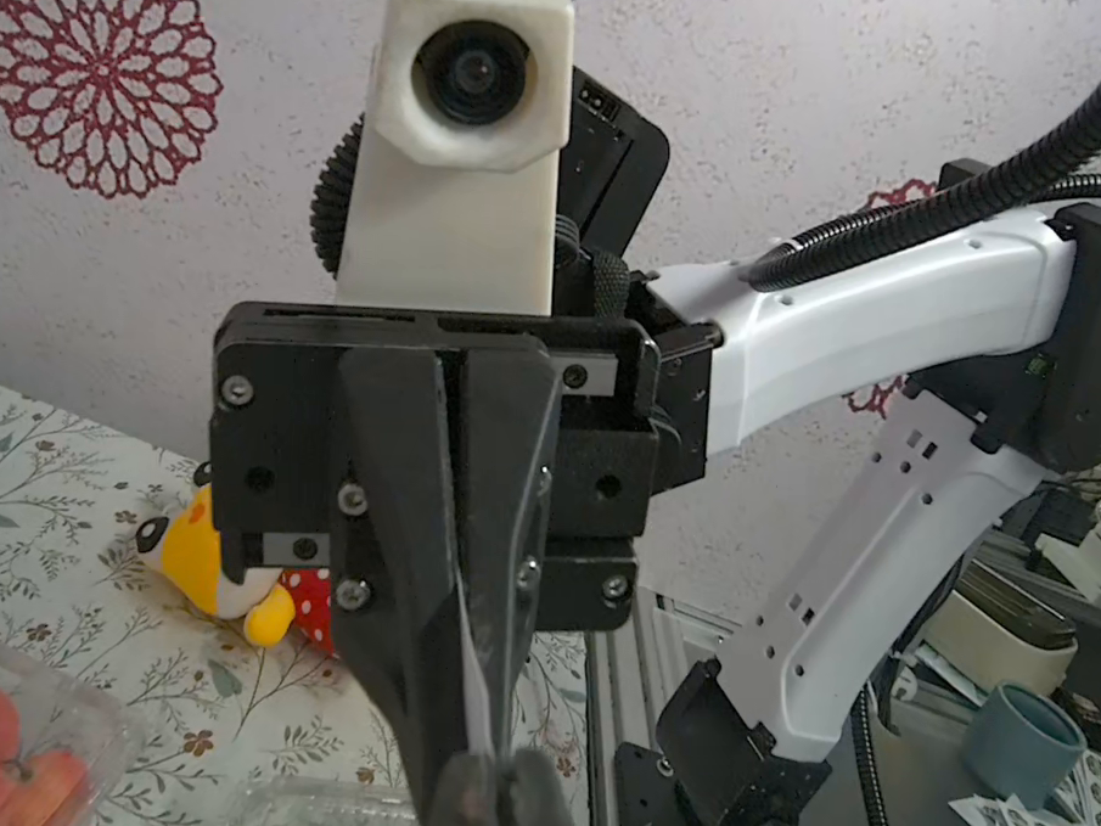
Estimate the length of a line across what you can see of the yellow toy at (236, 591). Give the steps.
Physical span ≈ 11.1 cm
Edges: (170, 517), (280, 639)
Span in the image = √((280 - 170)² + (639 - 517)²) = 164 px
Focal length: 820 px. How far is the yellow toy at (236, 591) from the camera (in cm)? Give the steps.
Distance = focal length × physical span / span in the image = 820 × 11.1 / 164 = 55.5 cm
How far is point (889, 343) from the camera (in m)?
0.321
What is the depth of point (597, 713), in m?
0.619
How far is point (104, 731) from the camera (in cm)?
41.2
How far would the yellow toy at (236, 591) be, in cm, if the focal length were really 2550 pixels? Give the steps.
Distance = focal length × physical span / span in the image = 2550 × 11.1 / 164 = 172.6 cm
